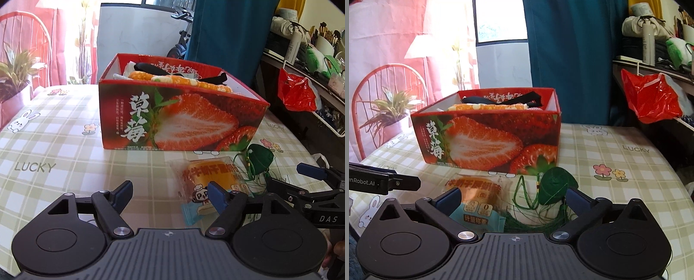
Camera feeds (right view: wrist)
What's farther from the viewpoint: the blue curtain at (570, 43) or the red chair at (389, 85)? the red chair
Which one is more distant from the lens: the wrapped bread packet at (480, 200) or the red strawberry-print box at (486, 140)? the red strawberry-print box
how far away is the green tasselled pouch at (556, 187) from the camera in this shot 21.7 cm
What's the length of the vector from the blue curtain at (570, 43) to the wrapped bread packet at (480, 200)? 50.3 cm
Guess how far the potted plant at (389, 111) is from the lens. 49.8 cm
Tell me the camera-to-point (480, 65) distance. 188.3 cm
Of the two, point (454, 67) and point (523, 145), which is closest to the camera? point (523, 145)
